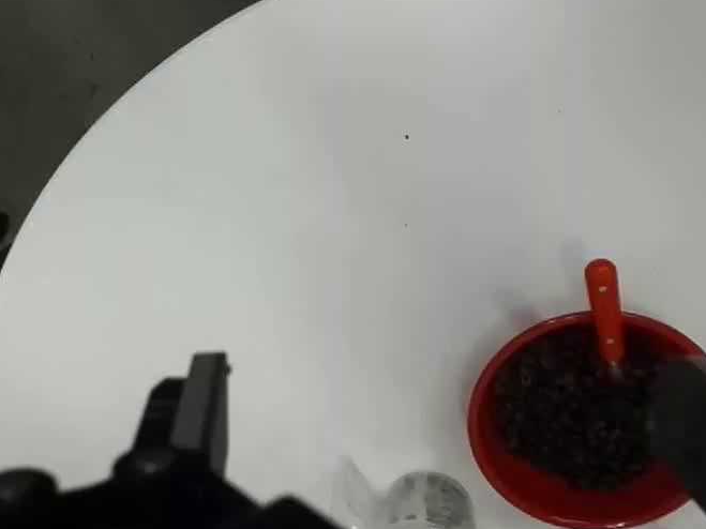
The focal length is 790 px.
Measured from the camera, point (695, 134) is 0.522m away.
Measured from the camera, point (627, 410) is 0.559m away.
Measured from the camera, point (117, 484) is 0.110m away.
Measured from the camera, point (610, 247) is 0.550m away.
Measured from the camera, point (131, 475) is 0.109m away.
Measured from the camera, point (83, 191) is 0.582m away.
